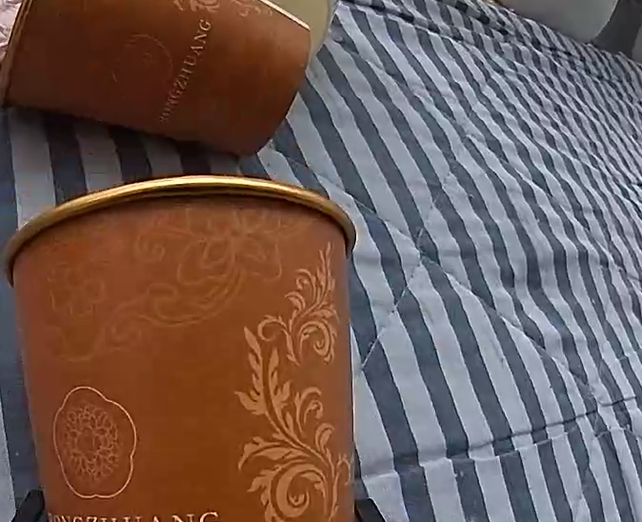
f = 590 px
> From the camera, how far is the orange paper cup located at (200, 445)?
7.9 cm from the camera.
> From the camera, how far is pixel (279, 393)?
8.6 cm from the camera.
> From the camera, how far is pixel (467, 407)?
19.4 cm from the camera.
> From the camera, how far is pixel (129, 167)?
17.9 cm from the camera.
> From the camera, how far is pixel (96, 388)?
8.0 cm from the camera.
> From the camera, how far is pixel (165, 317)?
8.1 cm from the camera.
